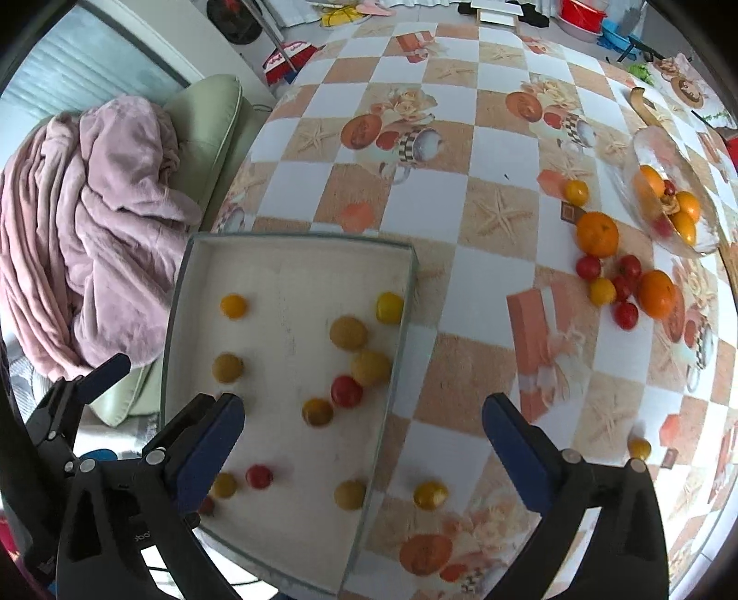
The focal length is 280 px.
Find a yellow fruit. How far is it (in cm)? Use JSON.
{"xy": [390, 305], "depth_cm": 18.8}
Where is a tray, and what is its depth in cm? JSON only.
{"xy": [288, 530], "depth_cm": 20.0}
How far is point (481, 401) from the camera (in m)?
0.179
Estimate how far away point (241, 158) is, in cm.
62.7
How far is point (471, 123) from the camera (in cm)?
21.1
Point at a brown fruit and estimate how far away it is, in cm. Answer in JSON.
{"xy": [349, 334], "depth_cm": 19.0}
